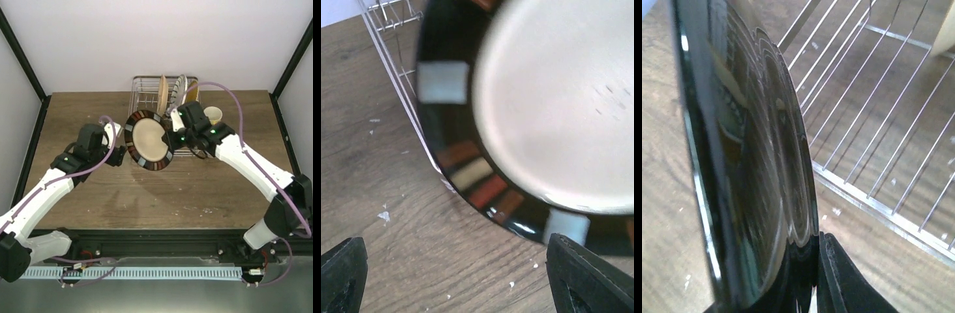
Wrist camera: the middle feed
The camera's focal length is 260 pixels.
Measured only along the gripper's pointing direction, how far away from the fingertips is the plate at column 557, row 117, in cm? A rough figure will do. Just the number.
7

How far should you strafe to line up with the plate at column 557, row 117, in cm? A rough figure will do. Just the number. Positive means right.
+6

